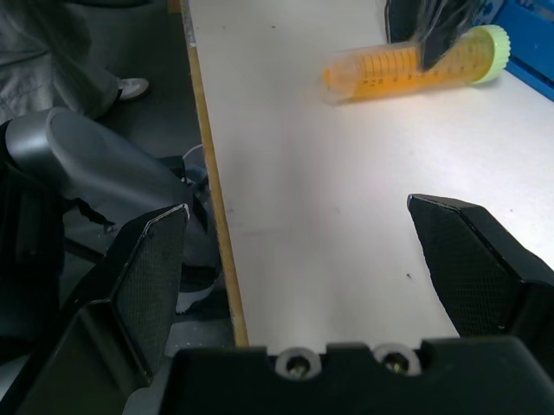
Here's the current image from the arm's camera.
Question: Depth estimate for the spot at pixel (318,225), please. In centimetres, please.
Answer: approximately 16.7 centimetres

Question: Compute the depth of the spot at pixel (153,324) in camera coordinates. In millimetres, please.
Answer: approximately 74 millimetres

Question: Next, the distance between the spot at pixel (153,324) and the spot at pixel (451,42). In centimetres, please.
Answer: approximately 19.7 centimetres

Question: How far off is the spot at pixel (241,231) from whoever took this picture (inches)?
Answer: approximately 6.4 inches

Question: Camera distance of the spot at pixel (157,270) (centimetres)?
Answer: approximately 7.9 centimetres

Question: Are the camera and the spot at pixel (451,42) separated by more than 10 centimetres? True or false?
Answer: true

